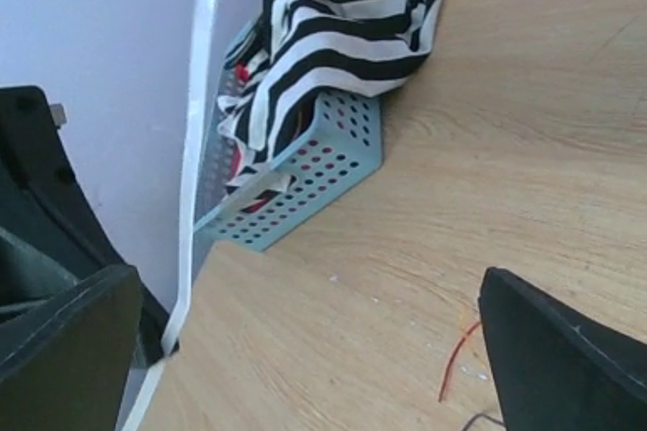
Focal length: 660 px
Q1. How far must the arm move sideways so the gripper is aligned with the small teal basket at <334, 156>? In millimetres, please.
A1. 9 millimetres right

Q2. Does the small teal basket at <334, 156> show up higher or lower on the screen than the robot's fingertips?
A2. higher

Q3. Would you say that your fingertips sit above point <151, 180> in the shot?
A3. no

